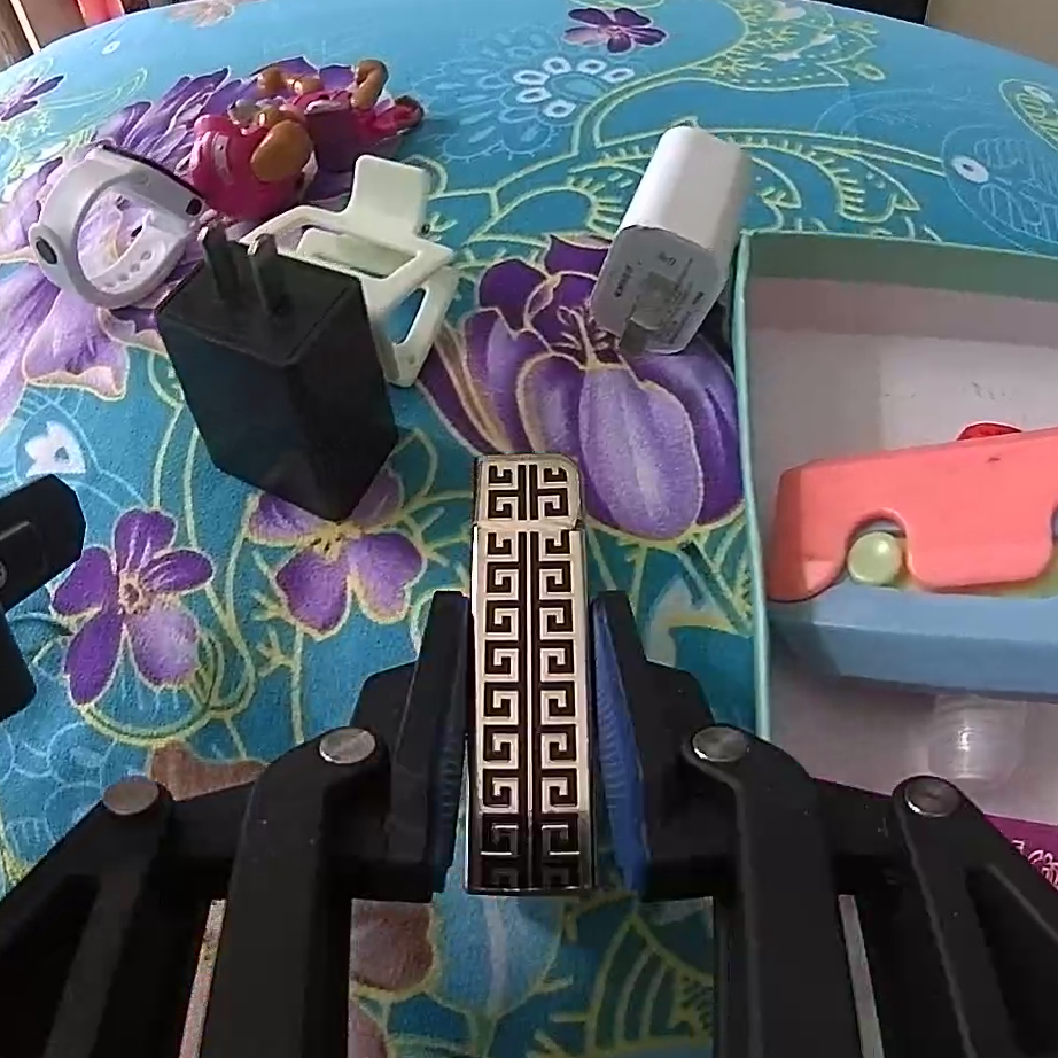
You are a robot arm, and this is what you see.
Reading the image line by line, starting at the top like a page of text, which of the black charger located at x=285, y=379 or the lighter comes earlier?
The black charger
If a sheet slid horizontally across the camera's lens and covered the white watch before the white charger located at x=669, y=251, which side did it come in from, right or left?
Left
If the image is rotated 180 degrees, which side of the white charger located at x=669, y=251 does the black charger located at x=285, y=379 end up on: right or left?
Right
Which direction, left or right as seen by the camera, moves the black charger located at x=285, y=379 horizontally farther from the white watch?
Right
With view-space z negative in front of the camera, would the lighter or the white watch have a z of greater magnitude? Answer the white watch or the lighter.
The white watch
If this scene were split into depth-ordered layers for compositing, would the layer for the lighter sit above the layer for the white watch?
Yes
